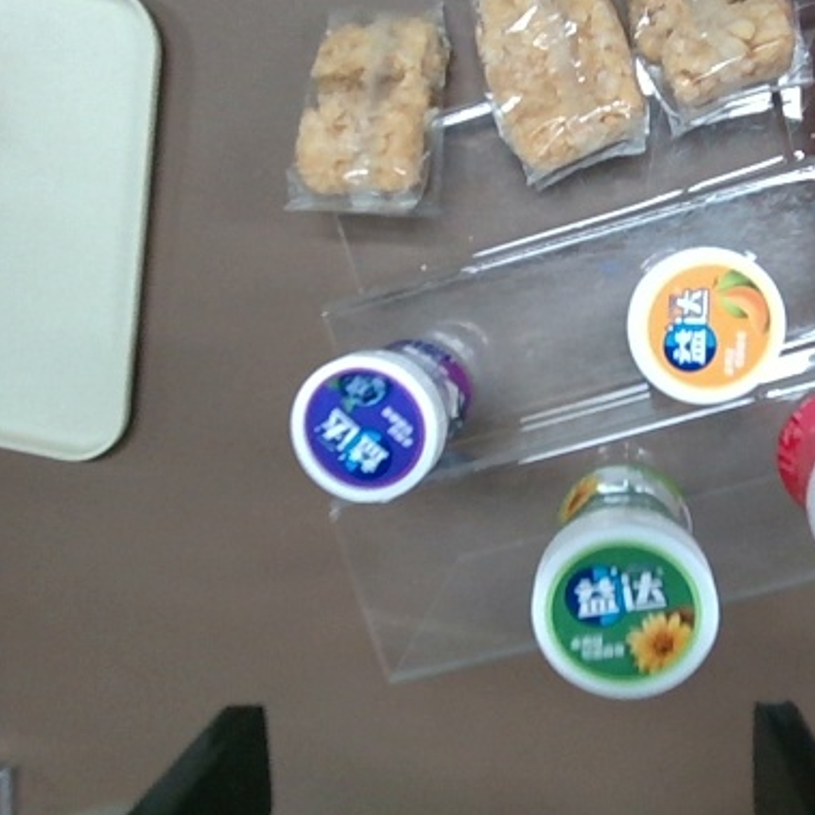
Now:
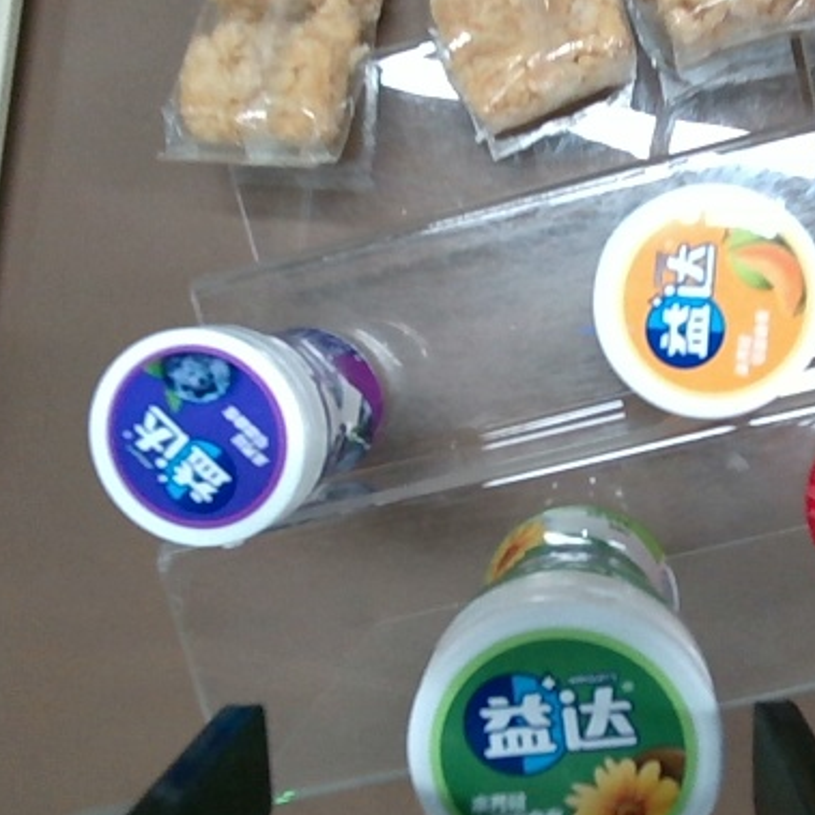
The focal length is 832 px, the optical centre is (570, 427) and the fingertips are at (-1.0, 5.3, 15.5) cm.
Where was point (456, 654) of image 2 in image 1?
[558, 559]
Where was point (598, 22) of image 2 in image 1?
[619, 91]
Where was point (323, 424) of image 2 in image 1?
[444, 415]
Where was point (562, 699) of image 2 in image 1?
[622, 581]
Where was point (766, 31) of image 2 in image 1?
[750, 86]
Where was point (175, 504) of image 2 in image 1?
[350, 475]
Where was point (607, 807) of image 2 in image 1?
[650, 643]
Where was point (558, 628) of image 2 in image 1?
[616, 541]
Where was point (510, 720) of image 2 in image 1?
[592, 594]
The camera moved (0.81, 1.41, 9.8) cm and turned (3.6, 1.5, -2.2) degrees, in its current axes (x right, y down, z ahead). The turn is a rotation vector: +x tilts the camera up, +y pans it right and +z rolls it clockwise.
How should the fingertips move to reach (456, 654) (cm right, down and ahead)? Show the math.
Same point in image 1: (558, 559)
Lens distortion: small
Corrected for the turn = (558, 559) rotated by (-3.6, -1.5, 2.2) degrees = (530, 612)
Shift in x = 530 - 456 = 74 px
Pixels from centre = 530 - 570 = -40 px
Depth = (focal length * move right - pixels from centre * move ahead) / shift = (832 * 0.81 - (-40) * 9.8) / 74 = (673.92 - (-392)) / 74 = 1065.92 / 74 = 14.4 cm
Right of the camera = (x - centre x) * depth / focal length = (456 - 570) * 14.4 / 832 = -2.0 cm
Down from the camera = (y - centre y) * depth / focal length = (654 - 427) * 14.4 / 832 = 3.9 cm
From the fingertips = (right, down, depth) - fingertips = (-2.0, 3.9, 14.4) - (-1.0, 5.3, 15.5) = (-1.0, -1.4, -1.1) cm
Between the fingers? maybe
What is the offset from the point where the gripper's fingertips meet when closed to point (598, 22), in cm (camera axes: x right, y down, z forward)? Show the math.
Same point in image 1: (619, 91)
Lens distortion: small
Corrected for the turn = (619, 91) rotated by (-3.6, -1.5, 2.2) degrees = (608, 152)
Shift in y = 152 - 22 = 130 px
Pixels from centre = 152 - 427 = -275 px
Depth = (focal length * move down - pixels from centre * move ahead) / shift = (832 * 1.41 - (-275) * 9.8) / 130 = (1173.12 - (-2695)) / 130 = 3868.12 / 130 = 29.8 cm
Right of the camera = (x - centre x) * depth / focal length = (598 - 570) * 29.8 / 832 = 1.0 cm
Down from the camera = (y - centre y) * depth / focal length = (22 - 427) * 29.8 / 832 = -14.5 cm
From the fingertips = (right, down, depth) - fingertips = (1.0, -14.5, 29.8) - (-1.0, 5.3, 15.5) = (2.0, -19.8, 14.3) cm
Between the fingers? no
